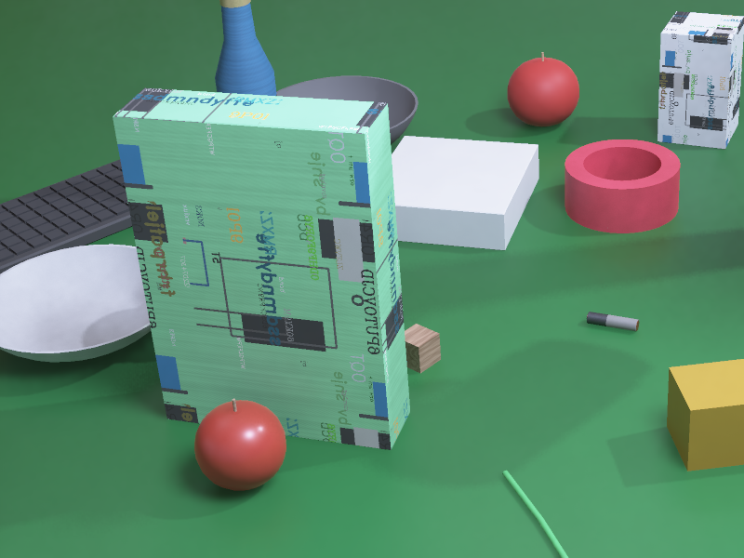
the battery located at (613, 321) depth from viewpoint: 1.22 m
the cube located at (421, 348) depth from viewpoint: 1.18 m
the box located at (461, 190) depth from viewpoint: 1.38 m
point (605, 411) depth from viewpoint: 1.12 m
